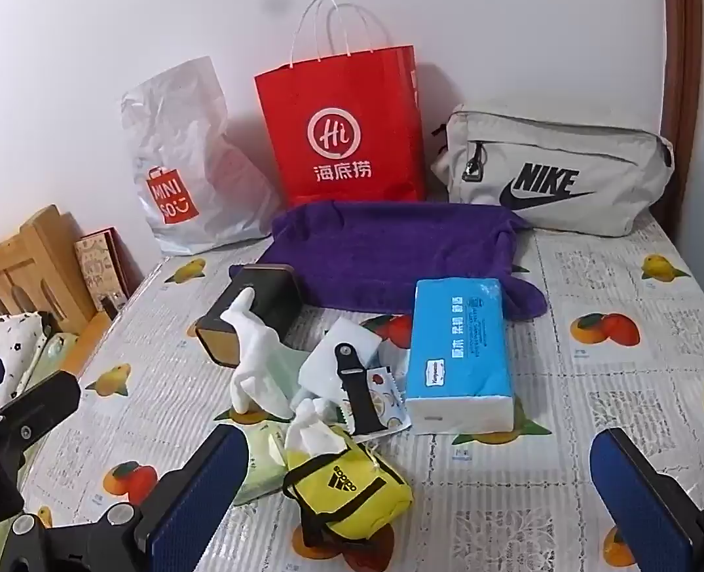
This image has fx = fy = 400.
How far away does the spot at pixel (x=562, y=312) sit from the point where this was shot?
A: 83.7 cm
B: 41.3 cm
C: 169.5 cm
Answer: B
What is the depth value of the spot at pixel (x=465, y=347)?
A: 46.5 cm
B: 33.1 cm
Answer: B
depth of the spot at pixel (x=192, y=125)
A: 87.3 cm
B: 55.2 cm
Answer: B
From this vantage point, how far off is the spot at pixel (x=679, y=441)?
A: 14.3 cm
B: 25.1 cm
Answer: B
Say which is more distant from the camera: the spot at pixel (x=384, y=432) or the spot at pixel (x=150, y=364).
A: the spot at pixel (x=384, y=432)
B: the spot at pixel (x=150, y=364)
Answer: B
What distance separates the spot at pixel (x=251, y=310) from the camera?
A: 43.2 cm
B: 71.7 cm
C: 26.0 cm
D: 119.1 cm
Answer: A
